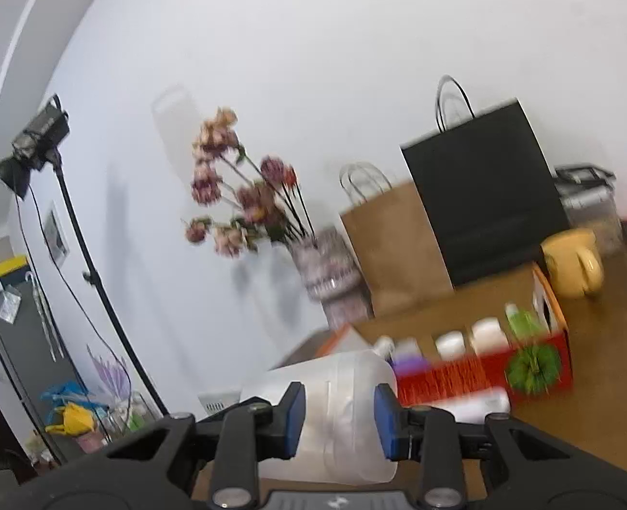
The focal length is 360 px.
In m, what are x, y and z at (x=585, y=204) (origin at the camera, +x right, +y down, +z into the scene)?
(0.474, -0.110, 0.500)

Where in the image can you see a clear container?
[589, 205]

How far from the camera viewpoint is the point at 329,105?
819 millimetres

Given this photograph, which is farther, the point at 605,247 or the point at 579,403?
the point at 605,247

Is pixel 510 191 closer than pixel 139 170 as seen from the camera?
Yes

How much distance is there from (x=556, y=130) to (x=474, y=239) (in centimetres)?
30.7

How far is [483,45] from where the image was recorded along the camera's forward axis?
0.607 meters

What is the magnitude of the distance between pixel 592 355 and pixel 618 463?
16.6 centimetres

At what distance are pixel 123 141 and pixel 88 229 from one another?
0.575 m

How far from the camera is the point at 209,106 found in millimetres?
997

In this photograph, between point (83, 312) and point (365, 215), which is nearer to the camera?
point (365, 215)

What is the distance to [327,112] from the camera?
2.717ft

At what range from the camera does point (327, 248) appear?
2.648 ft

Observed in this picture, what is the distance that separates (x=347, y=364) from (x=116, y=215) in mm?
1531

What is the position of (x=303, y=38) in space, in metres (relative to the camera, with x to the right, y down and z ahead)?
(-0.035, -0.555, 0.798)

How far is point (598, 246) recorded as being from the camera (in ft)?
1.678

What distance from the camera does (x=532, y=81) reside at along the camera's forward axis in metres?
0.579

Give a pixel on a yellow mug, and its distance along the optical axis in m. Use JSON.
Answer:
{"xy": [572, 263], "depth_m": 0.431}

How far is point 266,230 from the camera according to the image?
859mm
